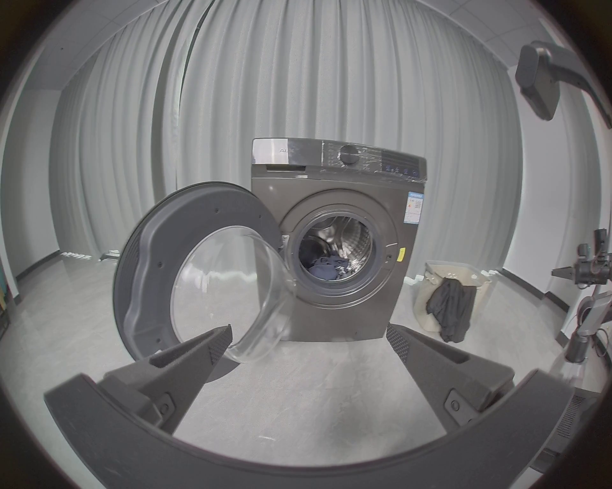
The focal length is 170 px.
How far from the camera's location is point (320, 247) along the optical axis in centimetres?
88.5

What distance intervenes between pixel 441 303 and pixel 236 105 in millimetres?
1619

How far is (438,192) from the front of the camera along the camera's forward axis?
109.8 cm

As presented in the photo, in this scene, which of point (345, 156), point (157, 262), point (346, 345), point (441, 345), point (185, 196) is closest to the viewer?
point (441, 345)

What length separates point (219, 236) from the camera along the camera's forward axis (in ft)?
0.93

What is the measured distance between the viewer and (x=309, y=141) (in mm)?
451

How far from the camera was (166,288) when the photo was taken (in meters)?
0.20

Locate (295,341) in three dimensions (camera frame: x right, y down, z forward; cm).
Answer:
(-5.3, 46.7, 71.8)

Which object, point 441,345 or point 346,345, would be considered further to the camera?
point 346,345

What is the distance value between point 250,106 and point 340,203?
94.3 centimetres

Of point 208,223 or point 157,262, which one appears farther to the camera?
point 208,223

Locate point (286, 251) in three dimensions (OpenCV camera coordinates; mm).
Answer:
(-68, 28, 573)

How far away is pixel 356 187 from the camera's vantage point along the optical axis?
49.7 centimetres

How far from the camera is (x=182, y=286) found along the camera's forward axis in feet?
0.71

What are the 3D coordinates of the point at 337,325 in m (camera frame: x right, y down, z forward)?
(0.137, 0.363, 0.682)

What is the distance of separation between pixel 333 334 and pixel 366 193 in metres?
0.62

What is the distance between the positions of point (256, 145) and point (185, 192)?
0.32 metres

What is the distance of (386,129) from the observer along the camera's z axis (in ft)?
3.02

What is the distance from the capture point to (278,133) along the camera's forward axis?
921mm

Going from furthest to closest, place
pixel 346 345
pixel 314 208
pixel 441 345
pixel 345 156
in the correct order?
1. pixel 346 345
2. pixel 314 208
3. pixel 345 156
4. pixel 441 345

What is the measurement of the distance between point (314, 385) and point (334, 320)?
0.28m

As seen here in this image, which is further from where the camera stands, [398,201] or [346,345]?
[346,345]

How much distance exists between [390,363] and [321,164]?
0.87 m
